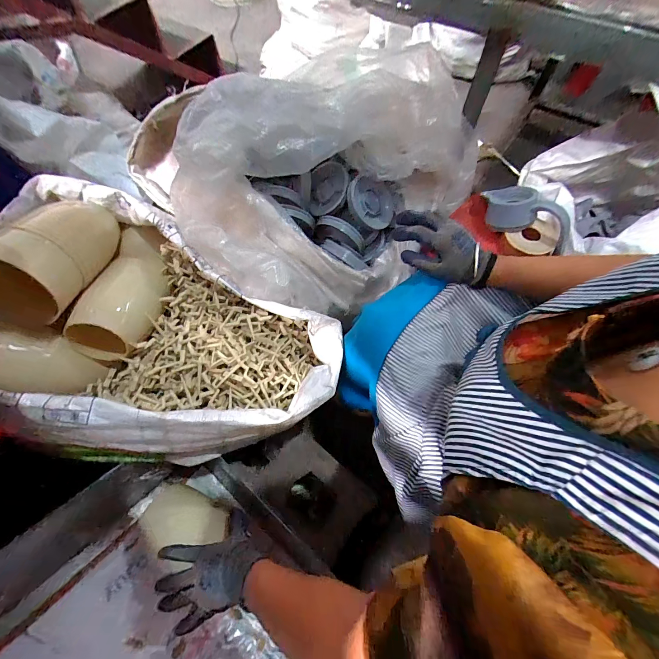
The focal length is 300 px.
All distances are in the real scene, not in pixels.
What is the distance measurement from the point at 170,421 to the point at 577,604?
1.554ft

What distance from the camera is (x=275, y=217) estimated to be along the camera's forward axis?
642 millimetres

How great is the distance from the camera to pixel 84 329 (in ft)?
1.68

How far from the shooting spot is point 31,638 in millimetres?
488

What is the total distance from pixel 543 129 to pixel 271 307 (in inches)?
48.11

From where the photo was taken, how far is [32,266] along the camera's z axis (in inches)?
17.60

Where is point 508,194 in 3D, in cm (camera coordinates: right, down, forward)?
(37.2, -28.1, 61.7)

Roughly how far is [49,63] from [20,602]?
5.144 ft

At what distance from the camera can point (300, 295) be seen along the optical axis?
0.64m

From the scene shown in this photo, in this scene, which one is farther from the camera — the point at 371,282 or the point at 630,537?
the point at 371,282

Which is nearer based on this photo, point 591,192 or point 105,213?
point 105,213

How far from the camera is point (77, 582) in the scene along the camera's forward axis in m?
0.55

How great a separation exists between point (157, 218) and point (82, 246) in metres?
0.14

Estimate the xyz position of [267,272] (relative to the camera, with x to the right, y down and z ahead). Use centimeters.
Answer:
(-12.5, -11.6, 60.1)

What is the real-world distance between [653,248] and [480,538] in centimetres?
68.8

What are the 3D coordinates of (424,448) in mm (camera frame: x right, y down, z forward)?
(135, 169, 423)

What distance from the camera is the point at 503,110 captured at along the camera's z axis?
4.108 ft

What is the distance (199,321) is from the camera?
0.62 meters

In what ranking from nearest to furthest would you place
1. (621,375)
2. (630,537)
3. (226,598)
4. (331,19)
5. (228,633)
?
1. (630,537)
2. (621,375)
3. (226,598)
4. (228,633)
5. (331,19)

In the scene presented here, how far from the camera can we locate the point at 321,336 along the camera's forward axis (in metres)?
0.62

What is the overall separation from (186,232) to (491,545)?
25.08 inches

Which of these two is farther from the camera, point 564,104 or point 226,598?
point 564,104

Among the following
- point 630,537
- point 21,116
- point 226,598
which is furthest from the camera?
point 21,116
